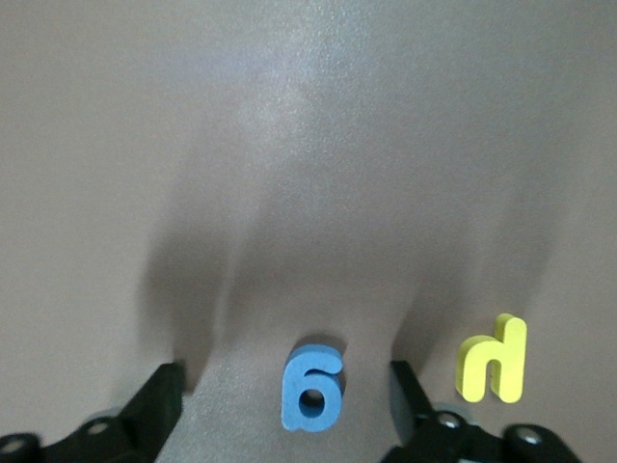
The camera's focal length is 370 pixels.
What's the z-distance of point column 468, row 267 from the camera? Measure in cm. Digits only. 14.5
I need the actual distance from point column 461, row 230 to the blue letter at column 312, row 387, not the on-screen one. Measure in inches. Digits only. 3.3
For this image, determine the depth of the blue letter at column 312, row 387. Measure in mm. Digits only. 142
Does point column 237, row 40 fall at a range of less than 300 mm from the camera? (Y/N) Y
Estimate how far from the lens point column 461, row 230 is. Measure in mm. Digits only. 144
